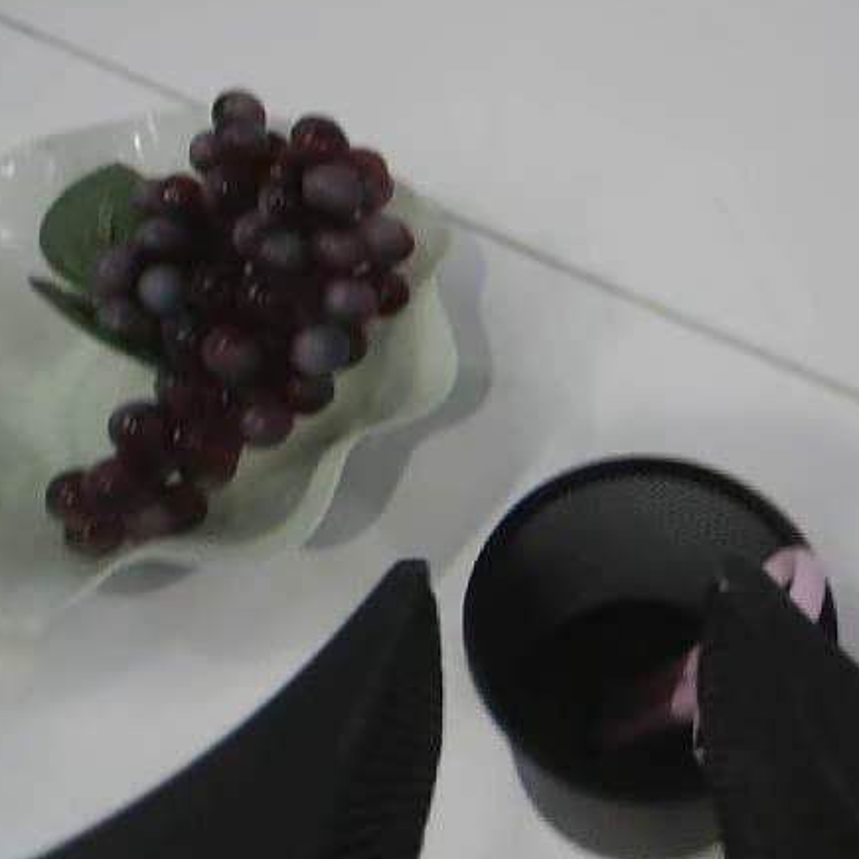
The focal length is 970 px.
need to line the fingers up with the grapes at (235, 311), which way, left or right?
left
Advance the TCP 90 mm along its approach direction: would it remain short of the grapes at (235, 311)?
yes
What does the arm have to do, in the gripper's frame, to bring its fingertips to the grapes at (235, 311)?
left: 100 mm, down: 33 mm and forward: 190 mm
